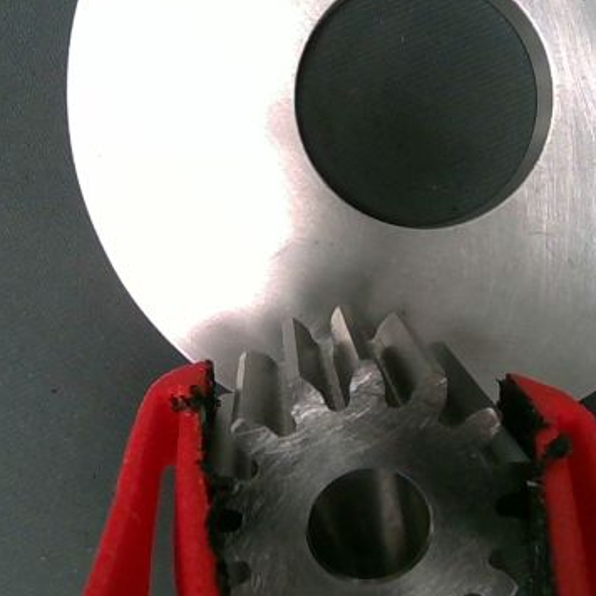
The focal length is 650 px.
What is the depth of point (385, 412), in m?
0.08
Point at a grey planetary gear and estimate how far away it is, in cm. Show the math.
Pixel: (365, 454)
Edge pixels: (213, 467), (524, 467)
Span in the image = 524 - 213 = 311 px
Actual span ≈ 3.8 cm
Distance from the camera = focal length · actual span / span in the image = 650 · 3.8 / 311 = 7.9 cm
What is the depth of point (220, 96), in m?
0.12
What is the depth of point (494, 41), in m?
0.13
